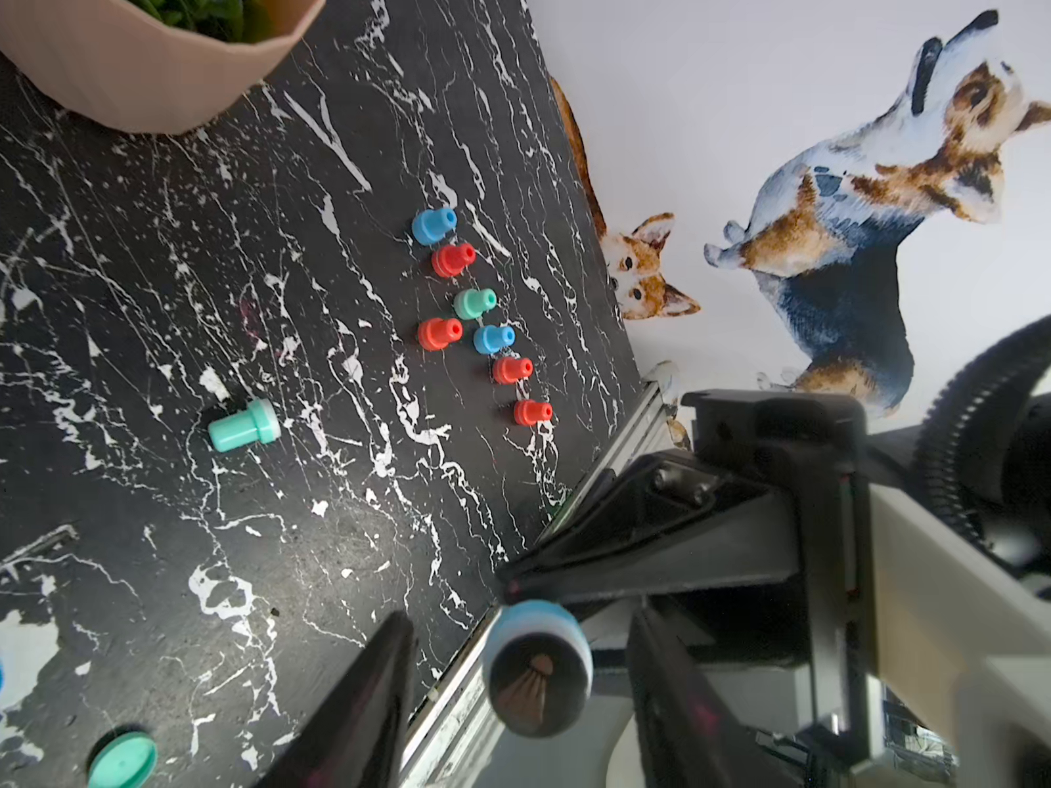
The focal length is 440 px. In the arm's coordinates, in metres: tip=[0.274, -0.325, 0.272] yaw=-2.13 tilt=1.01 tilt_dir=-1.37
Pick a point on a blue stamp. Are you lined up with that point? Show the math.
Blue stamp: pixel (538, 670)
Where the gripper would land if it went straight down: (195, 522)
Gap right in the image ≈ 0.014 m
Gap up in the image ≈ -0.013 m
Image right, in the arm's axes = (cos(yaw), sin(yaw)) = (cos(-2.13), sin(-2.13)) = (-0.531, -0.848)
Image up, in the arm's axes = (-sin(yaw), cos(yaw)) = (0.848, -0.531)
Move = gap right · image right + gap up · image up = 0.014 · (-0.531, -0.848) + (-0.013) · (0.848, -0.531) = (-0.018, -0.005) m
Goal = tip + move = (0.274, -0.325) + (-0.018, -0.005) = (0.256, -0.330) m
Length of the move = √((-0.018)² + (-0.005)²) = 0.019 m
Lined up (within 0.02 m)? 0.019 < 0.02, so yes
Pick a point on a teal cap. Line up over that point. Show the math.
Teal cap: pixel (119, 759)
Where the gripper would land if it went straight down: (195, 522)
Gap right in the image ≈ -0.023 m
Gap up in the image ≈ -0.109 m
Image right, in the arm's axes = (cos(yaw), sin(yaw)) = (cos(-2.13), sin(-2.13)) = (-0.531, -0.848)
Image up, in the arm's axes = (-sin(yaw), cos(yaw)) = (0.848, -0.531)
Move = gap right · image right + gap up · image up = -0.023 · (-0.531, -0.848) + (-0.109) · (0.848, -0.531) = (-0.080, 0.077) m
Goal = tip + move = (0.274, -0.325) + (-0.080, 0.077) = (0.194, -0.248) m
Length of the move = √((-0.080)² + 0.077²) = 0.111 m
Lined up before moving (within 0.02 m)? 0.111 ≥ 0.02, so no
